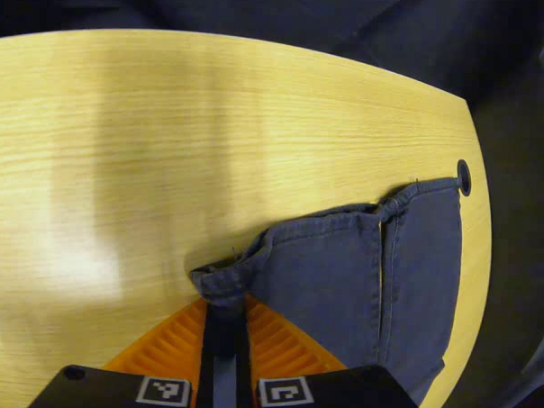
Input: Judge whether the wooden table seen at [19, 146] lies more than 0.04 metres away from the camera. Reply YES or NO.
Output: YES
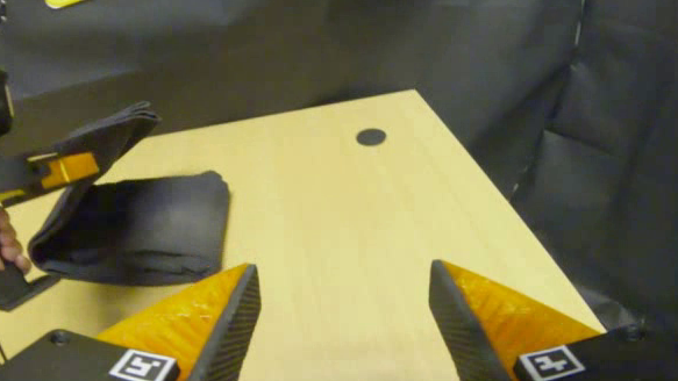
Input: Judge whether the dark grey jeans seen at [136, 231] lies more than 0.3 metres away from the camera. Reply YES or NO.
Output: YES
